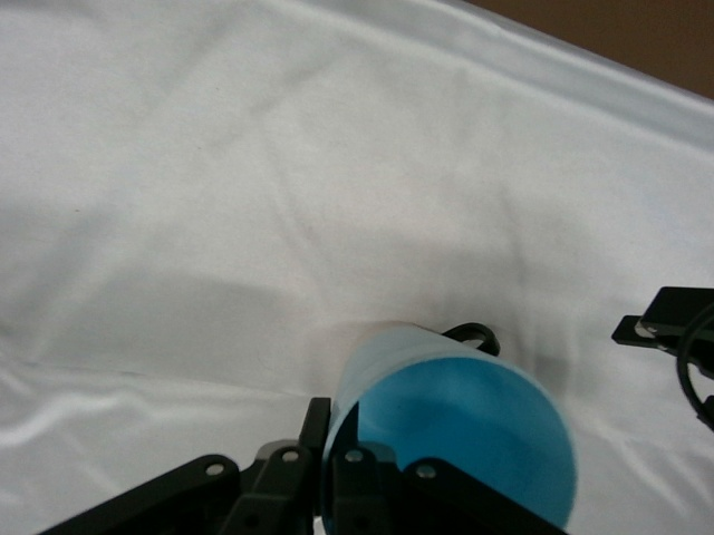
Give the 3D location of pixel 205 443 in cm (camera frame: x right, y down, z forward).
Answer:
(-12.9, 14.2, 35.8)

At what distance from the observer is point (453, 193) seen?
0.368 m

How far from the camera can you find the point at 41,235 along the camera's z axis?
322mm

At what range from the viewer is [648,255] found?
405 mm

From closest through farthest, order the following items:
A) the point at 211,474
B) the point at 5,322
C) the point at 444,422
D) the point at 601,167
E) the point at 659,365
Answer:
the point at 211,474 < the point at 444,422 < the point at 5,322 < the point at 601,167 < the point at 659,365

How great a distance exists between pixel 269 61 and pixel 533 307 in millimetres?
306

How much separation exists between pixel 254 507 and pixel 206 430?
0.975ft

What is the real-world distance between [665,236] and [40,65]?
0.541 metres

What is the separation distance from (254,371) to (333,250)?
0.120 m

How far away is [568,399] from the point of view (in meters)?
0.407

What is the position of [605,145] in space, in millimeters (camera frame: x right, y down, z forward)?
(220, -114, 385)

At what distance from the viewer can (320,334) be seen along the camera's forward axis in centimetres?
36.3

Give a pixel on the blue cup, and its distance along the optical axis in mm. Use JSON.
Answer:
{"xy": [456, 435], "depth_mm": 191}

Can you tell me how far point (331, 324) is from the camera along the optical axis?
36.4cm

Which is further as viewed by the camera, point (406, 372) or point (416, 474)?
point (406, 372)

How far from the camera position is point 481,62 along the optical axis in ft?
1.179

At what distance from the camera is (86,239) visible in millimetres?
327

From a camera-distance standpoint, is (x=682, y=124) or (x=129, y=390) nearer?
(x=129, y=390)
